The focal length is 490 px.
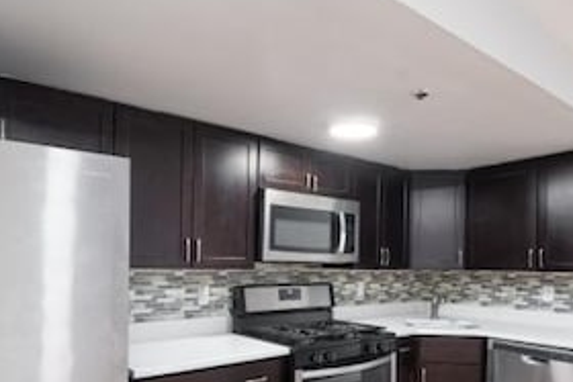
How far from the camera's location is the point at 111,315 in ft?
5.53

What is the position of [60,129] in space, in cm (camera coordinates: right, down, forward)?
(-95, -24, 219)

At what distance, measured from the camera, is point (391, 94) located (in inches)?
88.6

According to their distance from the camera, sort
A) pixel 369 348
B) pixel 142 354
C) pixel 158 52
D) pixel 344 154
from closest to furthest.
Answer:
pixel 158 52 < pixel 142 354 < pixel 369 348 < pixel 344 154

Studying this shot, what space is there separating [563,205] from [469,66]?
1.71 meters

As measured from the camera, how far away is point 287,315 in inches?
121

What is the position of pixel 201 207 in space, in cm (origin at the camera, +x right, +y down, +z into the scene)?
(-43, 11, 259)

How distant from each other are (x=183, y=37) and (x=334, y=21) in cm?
53

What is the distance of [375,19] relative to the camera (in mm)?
1579

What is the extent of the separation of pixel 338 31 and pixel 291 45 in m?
0.20

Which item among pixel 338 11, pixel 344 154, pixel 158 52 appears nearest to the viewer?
pixel 338 11

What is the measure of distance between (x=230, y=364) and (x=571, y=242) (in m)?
2.28

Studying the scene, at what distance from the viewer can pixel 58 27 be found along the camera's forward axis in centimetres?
175

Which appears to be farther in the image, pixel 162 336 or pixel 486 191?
pixel 486 191

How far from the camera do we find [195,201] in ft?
8.43

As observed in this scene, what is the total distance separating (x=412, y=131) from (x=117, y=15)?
5.60 feet

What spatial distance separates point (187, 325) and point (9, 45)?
159 centimetres

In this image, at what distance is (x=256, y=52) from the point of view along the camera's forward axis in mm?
1867

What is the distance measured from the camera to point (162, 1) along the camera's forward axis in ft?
5.12

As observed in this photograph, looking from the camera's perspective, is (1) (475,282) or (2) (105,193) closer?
(2) (105,193)

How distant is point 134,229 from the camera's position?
7.66ft

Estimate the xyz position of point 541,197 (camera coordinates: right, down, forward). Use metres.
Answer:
(1.71, 0.06, 3.20)

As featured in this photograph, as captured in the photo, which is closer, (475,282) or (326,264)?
(326,264)
